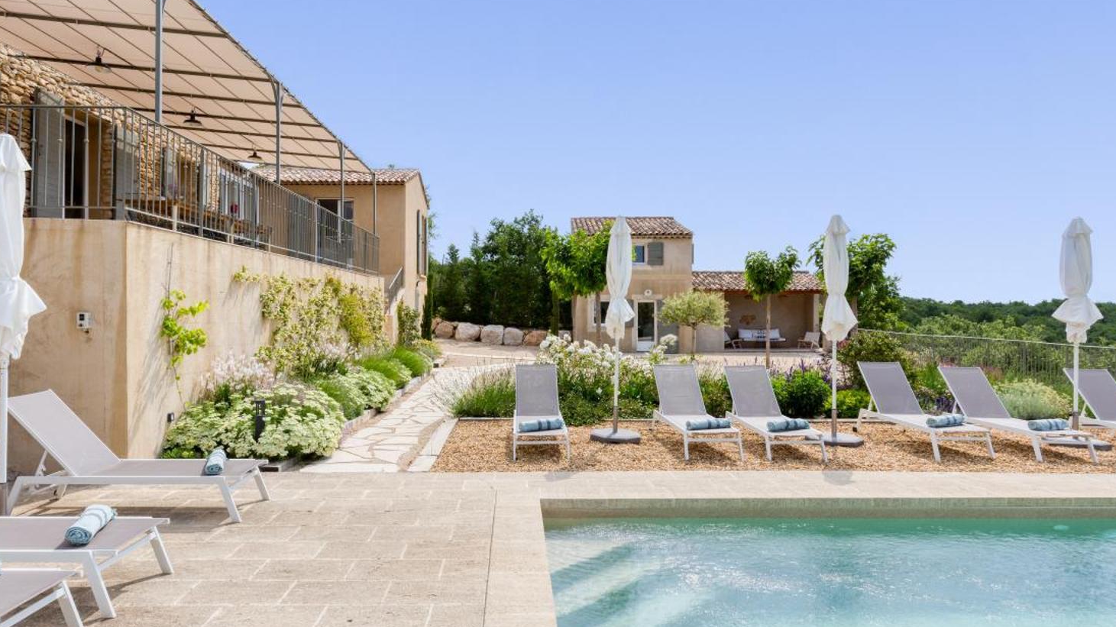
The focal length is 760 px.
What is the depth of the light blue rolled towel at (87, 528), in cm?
393.0
